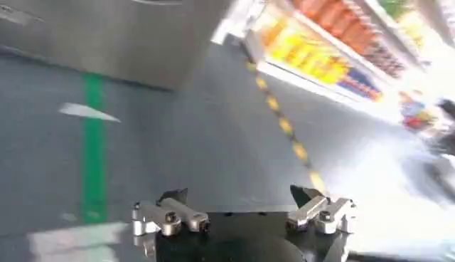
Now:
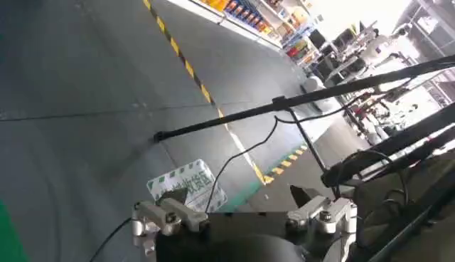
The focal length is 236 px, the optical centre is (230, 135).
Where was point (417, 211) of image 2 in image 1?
out of view
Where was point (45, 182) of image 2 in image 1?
out of view
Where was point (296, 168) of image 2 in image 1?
out of view
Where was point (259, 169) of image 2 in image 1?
out of view
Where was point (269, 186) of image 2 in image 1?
out of view
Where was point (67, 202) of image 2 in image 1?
out of view
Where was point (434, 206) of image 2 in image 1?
out of view
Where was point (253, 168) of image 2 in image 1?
out of view
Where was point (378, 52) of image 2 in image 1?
out of view
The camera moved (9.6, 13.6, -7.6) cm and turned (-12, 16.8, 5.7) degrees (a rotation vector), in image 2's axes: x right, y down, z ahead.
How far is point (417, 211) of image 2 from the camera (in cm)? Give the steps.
In image 1: out of view, so can't triangulate
Depth ≈ 36.3 cm
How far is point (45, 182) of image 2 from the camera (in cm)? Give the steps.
In image 1: out of view, so can't triangulate
Depth ≈ 54.9 cm
